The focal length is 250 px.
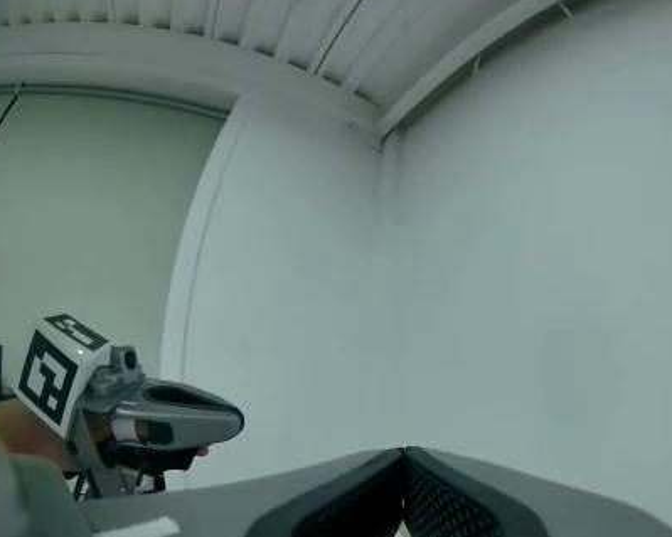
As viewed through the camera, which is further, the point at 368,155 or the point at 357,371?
the point at 368,155

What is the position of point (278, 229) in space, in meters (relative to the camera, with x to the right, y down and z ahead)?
(-0.362, -0.247, 1.697)

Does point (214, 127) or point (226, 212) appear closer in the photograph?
point (226, 212)

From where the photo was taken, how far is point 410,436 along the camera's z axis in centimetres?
106.2

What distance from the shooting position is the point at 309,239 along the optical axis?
5.707 ft

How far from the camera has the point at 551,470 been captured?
0.43 m

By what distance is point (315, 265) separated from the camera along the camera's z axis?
170.2 cm

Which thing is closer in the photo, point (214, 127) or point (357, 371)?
point (357, 371)

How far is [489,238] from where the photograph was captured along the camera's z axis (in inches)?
39.28

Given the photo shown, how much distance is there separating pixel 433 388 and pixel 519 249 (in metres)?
0.73

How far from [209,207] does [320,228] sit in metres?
0.70

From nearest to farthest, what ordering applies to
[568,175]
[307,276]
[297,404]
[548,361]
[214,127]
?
[548,361] < [568,175] < [297,404] < [307,276] < [214,127]

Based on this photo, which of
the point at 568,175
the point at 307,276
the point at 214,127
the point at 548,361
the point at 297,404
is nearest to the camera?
the point at 548,361

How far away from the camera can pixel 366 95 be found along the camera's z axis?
6.958ft

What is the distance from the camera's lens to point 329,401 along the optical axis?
4.828 ft

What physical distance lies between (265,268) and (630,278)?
1.72 metres

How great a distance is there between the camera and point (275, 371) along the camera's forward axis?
1445 millimetres

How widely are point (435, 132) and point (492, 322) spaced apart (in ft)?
4.72

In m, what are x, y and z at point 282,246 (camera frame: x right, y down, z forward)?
(-0.336, -0.139, 1.675)

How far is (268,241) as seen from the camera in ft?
5.43

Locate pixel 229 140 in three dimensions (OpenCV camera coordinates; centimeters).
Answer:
(-73.8, -87.2, 174.9)

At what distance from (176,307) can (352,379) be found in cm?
113.7

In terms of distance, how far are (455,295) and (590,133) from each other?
2.974 feet
